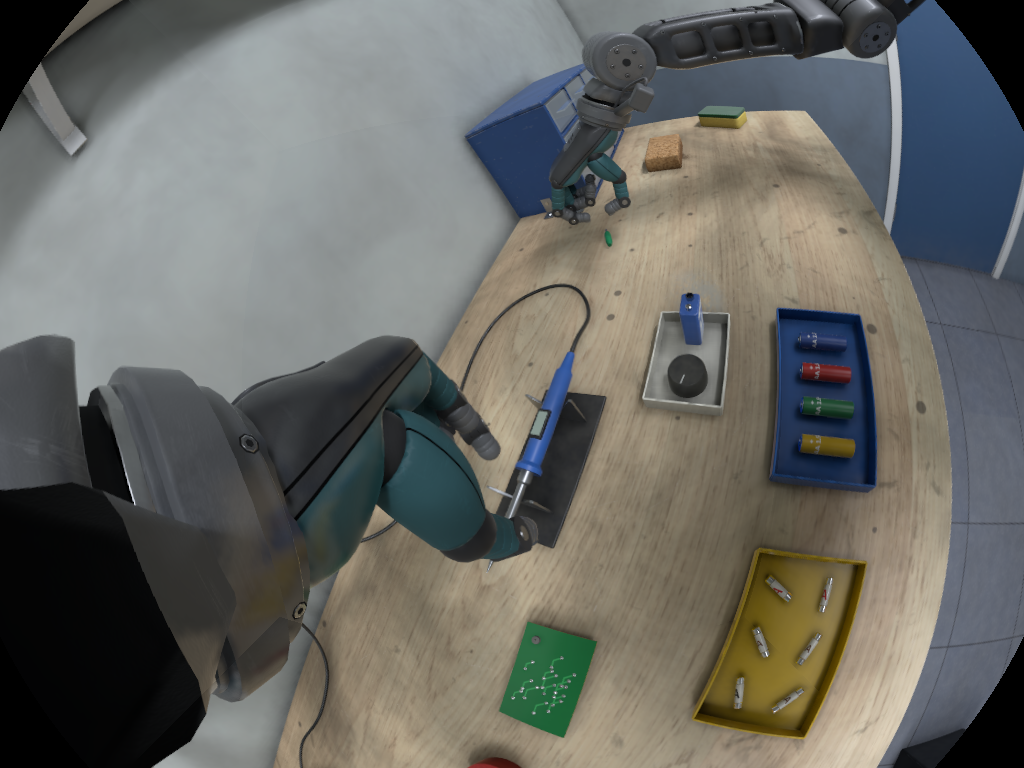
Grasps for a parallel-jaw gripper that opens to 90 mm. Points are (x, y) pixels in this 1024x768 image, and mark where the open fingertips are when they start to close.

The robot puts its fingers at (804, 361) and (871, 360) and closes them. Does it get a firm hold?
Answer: No

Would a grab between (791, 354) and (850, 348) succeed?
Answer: Yes

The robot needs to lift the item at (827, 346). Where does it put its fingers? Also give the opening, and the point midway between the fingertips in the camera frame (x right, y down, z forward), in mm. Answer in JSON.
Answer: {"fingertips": [[784, 344], [854, 349]], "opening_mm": 75, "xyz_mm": [277, -33, 220]}

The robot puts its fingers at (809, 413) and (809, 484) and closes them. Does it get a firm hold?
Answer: No

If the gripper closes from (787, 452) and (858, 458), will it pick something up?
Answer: Yes

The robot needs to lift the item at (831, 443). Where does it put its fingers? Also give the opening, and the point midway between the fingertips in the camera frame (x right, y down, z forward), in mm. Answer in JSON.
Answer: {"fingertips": [[822, 470], [825, 429]], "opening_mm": 34, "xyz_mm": [241, 51, 185]}

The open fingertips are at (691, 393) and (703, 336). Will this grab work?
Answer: No

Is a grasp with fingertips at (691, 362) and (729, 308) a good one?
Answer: No

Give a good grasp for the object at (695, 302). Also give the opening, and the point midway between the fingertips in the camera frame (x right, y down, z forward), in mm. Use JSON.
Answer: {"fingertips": [[672, 322], [713, 326]], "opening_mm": 41, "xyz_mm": [170, -56, 289]}

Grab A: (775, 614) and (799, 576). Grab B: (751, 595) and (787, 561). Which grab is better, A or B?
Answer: A

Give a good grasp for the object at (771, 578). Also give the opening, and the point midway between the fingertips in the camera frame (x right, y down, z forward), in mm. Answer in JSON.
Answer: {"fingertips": [[764, 601], [790, 574]], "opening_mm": 26, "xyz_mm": [186, 143, 160]}

